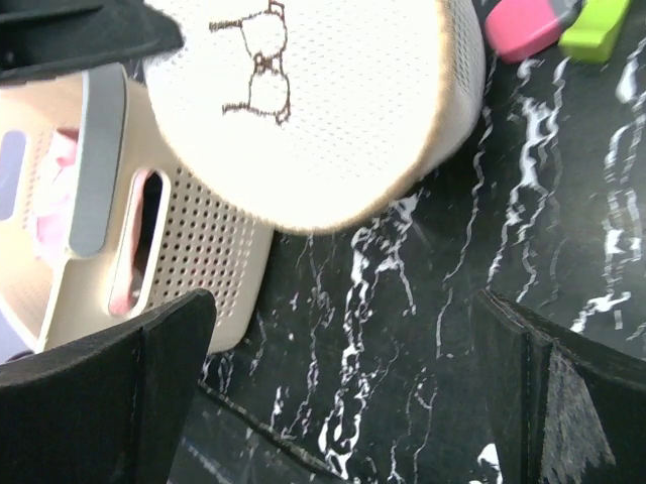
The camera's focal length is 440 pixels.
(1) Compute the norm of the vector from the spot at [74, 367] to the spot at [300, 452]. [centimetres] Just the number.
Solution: 37.3
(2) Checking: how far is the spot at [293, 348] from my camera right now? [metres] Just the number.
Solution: 0.429
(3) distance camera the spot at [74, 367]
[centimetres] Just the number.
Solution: 8.2
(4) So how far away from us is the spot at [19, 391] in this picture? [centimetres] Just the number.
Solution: 6.7
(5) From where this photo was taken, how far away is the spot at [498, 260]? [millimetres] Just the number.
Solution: 301
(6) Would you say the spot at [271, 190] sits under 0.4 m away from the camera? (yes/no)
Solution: Yes.
